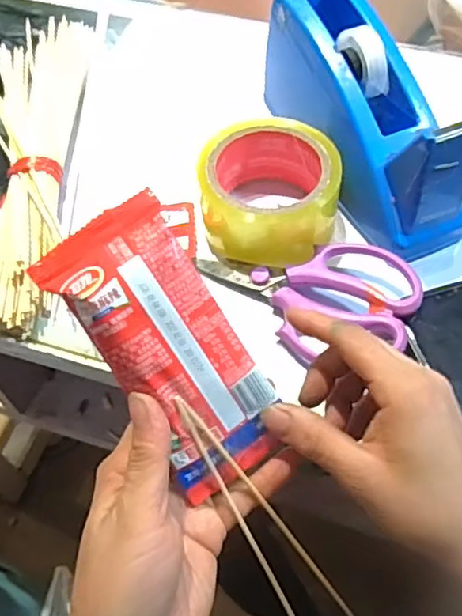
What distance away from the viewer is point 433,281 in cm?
44.1

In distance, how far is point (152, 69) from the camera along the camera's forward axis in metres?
0.555

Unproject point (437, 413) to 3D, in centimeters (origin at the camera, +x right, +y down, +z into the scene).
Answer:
(9.2, 4.7, 26.5)

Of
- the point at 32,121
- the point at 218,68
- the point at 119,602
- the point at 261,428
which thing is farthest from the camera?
the point at 218,68

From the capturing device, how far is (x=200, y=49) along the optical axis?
58.7 centimetres

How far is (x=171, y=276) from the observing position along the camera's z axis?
0.265m

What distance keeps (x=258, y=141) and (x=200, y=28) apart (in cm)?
22.8

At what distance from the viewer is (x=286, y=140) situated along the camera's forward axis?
0.450 meters

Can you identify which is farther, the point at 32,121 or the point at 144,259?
the point at 32,121

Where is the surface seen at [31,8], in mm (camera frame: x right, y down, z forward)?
(-204, -307, 628)

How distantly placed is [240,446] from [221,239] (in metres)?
0.192

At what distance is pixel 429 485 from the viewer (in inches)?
10.20

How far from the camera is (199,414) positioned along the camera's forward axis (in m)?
0.279

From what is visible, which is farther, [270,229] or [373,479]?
[270,229]

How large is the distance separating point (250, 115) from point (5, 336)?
0.937 ft

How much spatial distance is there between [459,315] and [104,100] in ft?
1.141

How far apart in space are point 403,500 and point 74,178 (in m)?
0.357

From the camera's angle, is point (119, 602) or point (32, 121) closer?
point (119, 602)

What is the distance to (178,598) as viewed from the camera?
262 mm

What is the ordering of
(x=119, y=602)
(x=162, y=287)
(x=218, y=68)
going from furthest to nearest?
(x=218, y=68) > (x=162, y=287) > (x=119, y=602)

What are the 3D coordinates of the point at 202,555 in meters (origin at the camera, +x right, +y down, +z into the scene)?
(-0.014, 0.117, 0.284)

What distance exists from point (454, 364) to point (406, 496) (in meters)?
0.141

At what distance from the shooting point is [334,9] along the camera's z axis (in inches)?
17.89
